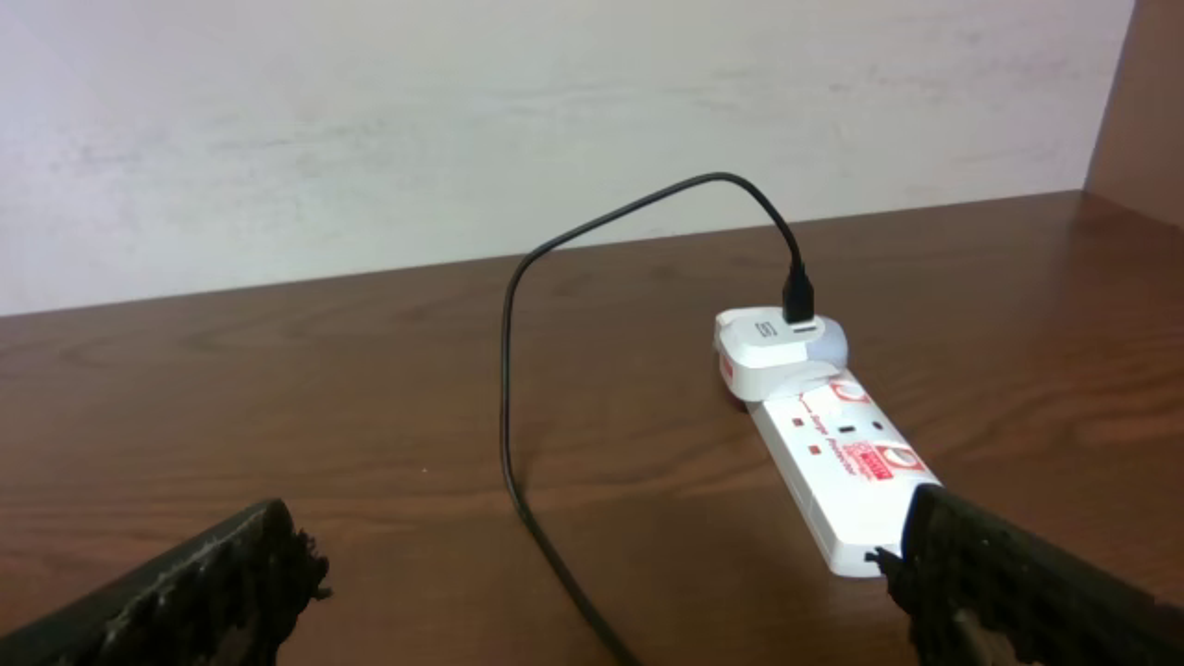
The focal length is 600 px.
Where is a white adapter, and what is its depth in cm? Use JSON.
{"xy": [853, 468], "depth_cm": 29.0}
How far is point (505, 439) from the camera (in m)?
0.366
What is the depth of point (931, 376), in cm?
38.5
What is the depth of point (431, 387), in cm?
43.0
